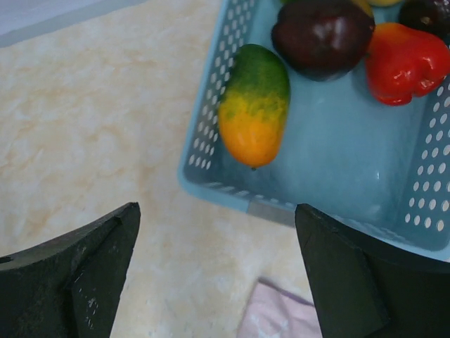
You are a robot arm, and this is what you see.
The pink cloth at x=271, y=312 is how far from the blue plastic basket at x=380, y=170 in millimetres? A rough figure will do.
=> 178mm
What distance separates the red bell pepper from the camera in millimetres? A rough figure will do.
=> 227mm
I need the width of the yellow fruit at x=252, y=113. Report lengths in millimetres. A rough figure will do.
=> 61mm
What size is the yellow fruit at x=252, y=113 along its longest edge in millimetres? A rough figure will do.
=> 110mm
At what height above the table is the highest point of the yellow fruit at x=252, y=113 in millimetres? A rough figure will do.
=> 65mm
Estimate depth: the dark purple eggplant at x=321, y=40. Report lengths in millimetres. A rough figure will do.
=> 229mm
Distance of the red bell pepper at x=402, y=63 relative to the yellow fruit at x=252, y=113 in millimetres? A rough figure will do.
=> 131mm
